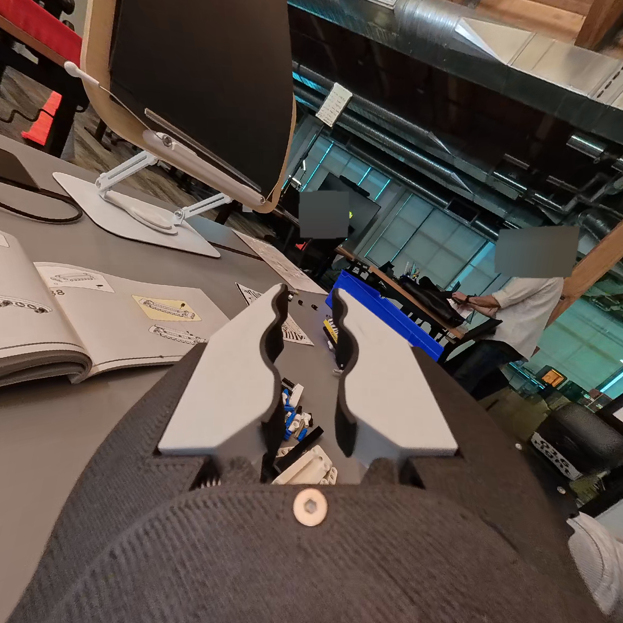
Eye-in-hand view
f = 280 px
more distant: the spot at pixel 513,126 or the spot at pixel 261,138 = the spot at pixel 513,126
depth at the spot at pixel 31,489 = 13.3 centimeters
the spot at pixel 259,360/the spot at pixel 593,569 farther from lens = the spot at pixel 593,569
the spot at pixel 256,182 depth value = 49.3 centimeters
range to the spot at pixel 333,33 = 430.8 centimeters
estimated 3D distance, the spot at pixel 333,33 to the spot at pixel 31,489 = 598.3 centimeters
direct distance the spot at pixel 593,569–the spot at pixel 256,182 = 64.6 centimeters
